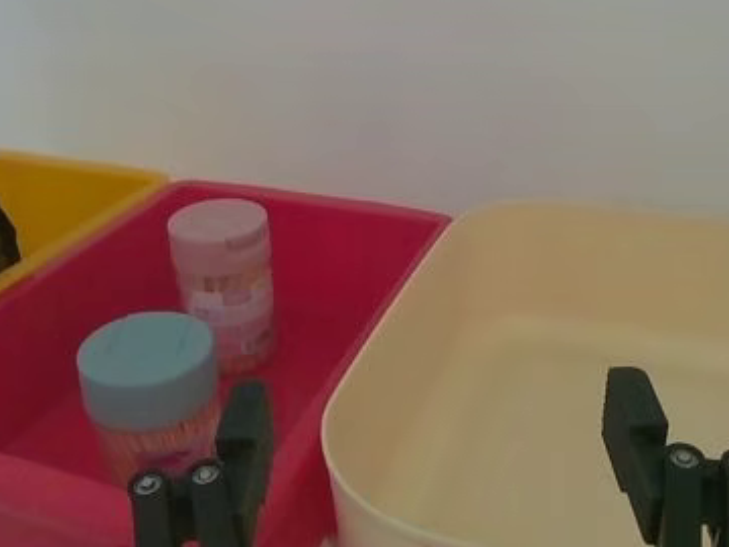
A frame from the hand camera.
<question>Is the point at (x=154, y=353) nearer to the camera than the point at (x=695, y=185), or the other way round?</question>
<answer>the point at (x=154, y=353)</answer>
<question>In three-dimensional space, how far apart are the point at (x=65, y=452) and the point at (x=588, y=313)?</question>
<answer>0.278 metres</answer>
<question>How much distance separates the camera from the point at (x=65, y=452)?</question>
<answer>0.378 metres</answer>
